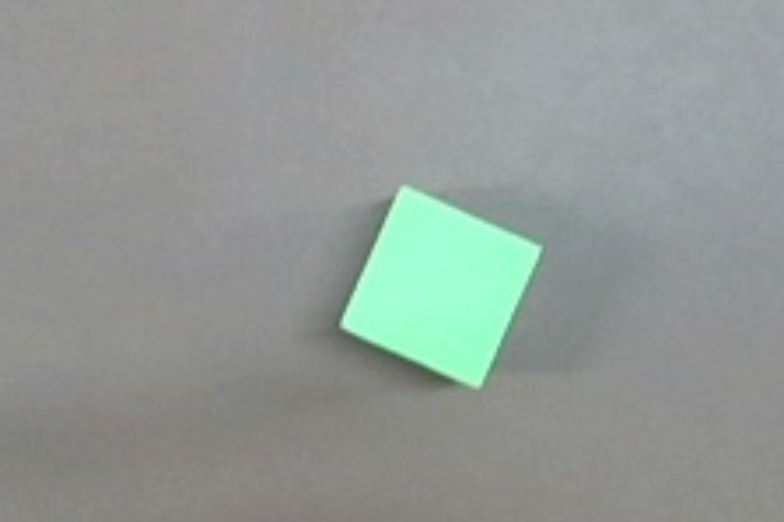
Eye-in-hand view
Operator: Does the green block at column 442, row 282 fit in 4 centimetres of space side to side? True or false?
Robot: false
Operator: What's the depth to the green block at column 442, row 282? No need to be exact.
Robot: ~53 centimetres
